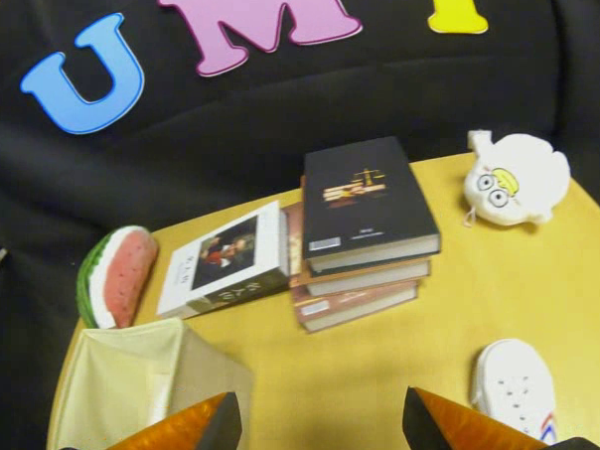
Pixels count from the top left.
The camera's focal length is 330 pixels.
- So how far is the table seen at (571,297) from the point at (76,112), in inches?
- 43.7 in
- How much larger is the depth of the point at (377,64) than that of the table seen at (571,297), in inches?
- 13.0 in
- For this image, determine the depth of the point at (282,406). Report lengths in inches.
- 14.2 in
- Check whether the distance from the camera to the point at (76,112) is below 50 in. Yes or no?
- yes
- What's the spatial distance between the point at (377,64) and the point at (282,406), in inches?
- 30.9 in
